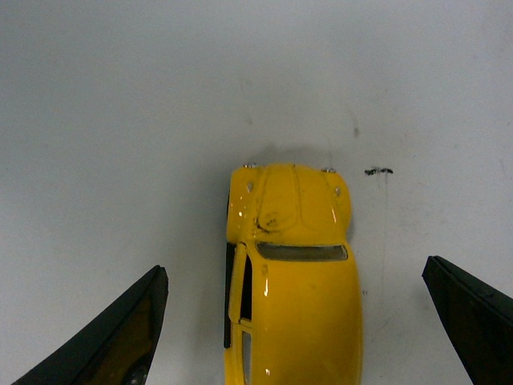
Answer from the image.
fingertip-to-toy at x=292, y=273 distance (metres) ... 0.006
